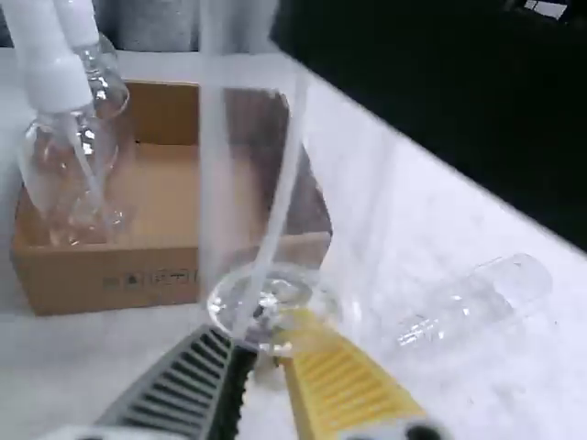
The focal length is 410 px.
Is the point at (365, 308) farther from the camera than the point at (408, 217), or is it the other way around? The point at (408, 217) sits farther back.
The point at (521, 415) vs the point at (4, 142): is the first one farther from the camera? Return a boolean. false
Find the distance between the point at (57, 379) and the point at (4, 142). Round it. 20 centimeters or so.
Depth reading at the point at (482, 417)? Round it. The camera is 23 centimeters from the point at (482, 417).
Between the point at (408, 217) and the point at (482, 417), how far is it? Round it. About 15 centimeters.
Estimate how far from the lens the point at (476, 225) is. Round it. The camera is 33 centimeters from the point at (476, 225).
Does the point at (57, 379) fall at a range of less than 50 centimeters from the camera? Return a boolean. true
